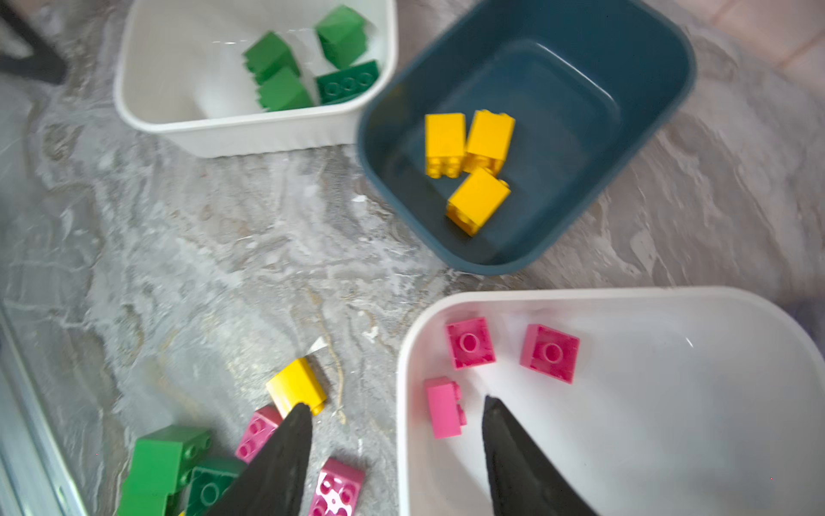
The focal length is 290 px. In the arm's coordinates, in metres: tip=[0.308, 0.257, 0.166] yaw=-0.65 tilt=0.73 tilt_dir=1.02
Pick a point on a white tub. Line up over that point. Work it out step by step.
White tub: pixel (669, 295)
Where the gripper would land: (402, 378)
Offset right in the picture ≈ 0.165 m
Offset up in the picture ≈ 0.045 m
Picture right, in the arm's axes = (cos(yaw), sin(yaw)) = (cos(-0.65), sin(-0.65)) = (0.796, -0.605)
Picture up, in the arm's axes = (-sin(yaw), cos(yaw)) = (0.605, 0.796)
Move = offset right × picture right + offset up × picture up = 0.165 × (0.796, -0.605) + 0.045 × (0.605, 0.796) = (0.159, -0.064) m
Target = tip + move = (0.308, 0.257) + (0.159, -0.064) = (0.467, 0.193) m
Length of the move = √(0.159² + (-0.064)²) = 0.171 m
Lined up before moving (within 0.02 m)? 0.171 ≥ 0.02, so no
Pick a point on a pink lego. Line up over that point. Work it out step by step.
Pink lego: pixel (444, 407)
Where the gripper would land: (402, 378)
Offset right in the picture ≈ 0.026 m
Offset up in the picture ≈ -0.023 m
Picture right, in the arm's axes = (cos(yaw), sin(yaw)) = (cos(-0.65), sin(-0.65)) = (0.796, -0.605)
Picture up, in the arm's axes = (-sin(yaw), cos(yaw)) = (0.605, 0.796)
Move = offset right × picture right + offset up × picture up = 0.026 × (0.796, -0.605) + (-0.023) × (0.605, 0.796) = (0.007, -0.034) m
Target = tip + move = (0.308, 0.257) + (0.007, -0.034) = (0.315, 0.223) m
Length of the move = √(0.007² + (-0.034)²) = 0.035 m
Lined up before moving (within 0.02 m)? 0.035 ≥ 0.02, so no
